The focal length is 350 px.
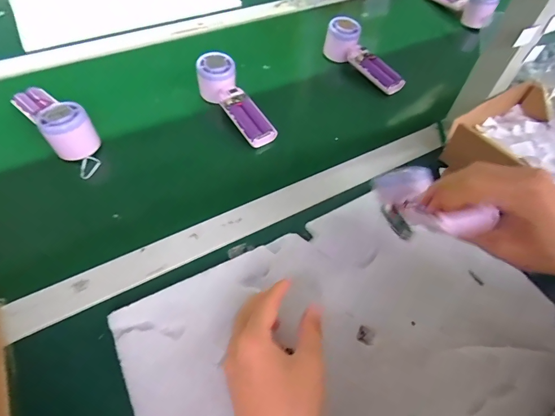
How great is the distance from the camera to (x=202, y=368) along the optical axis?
312 millimetres

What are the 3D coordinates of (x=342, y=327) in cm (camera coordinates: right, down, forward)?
(6.5, 11.8, 34.5)

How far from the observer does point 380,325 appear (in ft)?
1.15

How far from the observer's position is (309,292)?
1.189 ft

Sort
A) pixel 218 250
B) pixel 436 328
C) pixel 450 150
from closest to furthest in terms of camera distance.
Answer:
pixel 436 328
pixel 218 250
pixel 450 150

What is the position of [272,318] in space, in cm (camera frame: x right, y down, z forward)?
(-0.4, 8.8, 27.8)

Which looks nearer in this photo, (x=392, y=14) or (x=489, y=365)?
(x=489, y=365)

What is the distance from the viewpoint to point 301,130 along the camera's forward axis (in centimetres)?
65.5

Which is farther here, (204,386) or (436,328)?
(436,328)

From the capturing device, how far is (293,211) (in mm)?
435

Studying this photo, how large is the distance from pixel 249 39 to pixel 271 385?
0.60 meters

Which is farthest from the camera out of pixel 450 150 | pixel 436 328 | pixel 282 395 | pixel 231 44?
pixel 231 44

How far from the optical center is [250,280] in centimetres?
36.5

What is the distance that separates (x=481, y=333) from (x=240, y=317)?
0.24 m

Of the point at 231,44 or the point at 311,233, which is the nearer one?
the point at 311,233

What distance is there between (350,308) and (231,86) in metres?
0.36

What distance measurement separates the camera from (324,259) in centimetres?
38.0

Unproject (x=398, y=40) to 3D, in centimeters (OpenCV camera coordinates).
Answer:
(29.2, -40.2, 83.1)

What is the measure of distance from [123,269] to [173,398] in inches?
5.75

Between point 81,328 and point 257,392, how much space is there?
21.0cm

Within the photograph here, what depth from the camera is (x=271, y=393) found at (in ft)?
0.76

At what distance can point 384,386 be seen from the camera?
1.030ft

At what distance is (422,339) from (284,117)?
1.433 feet
